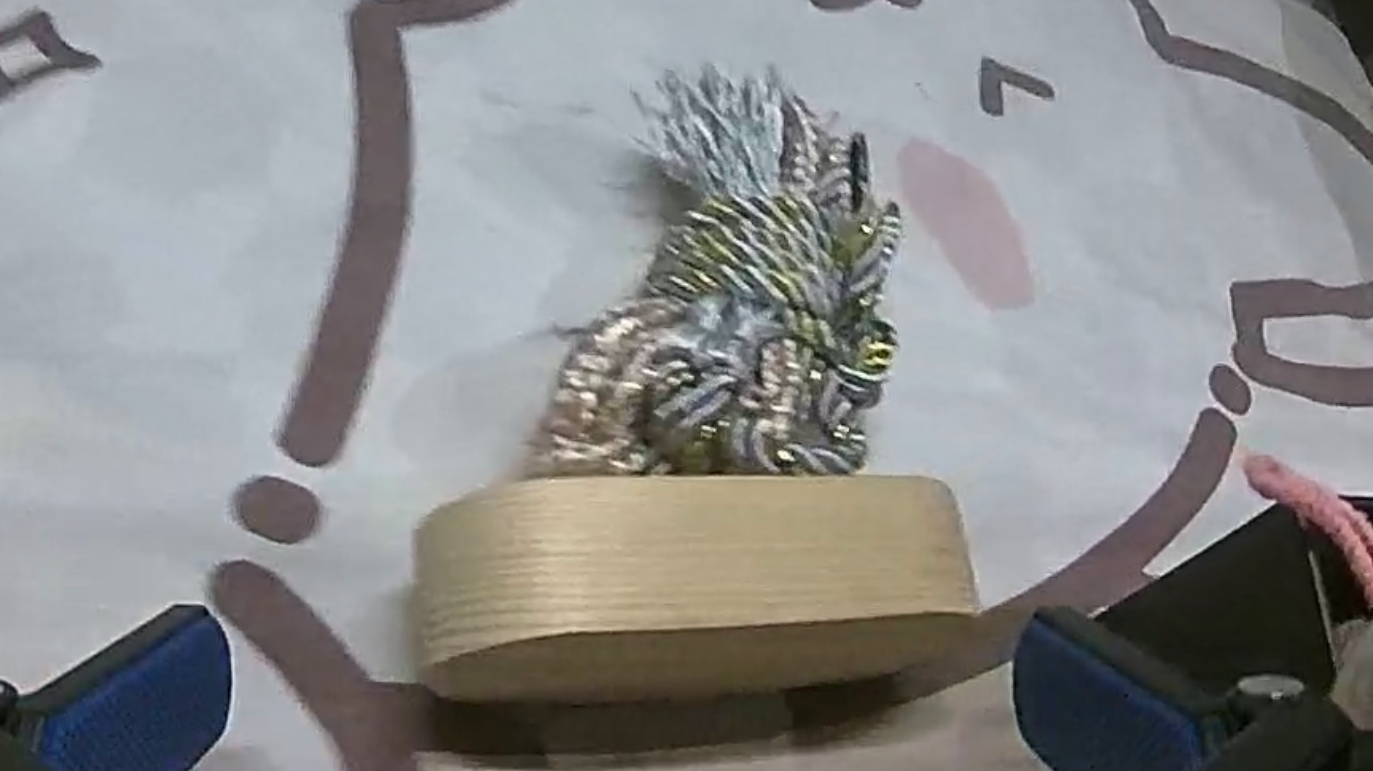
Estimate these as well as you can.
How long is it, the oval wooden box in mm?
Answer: 86 mm
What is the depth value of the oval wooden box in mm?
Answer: 160 mm
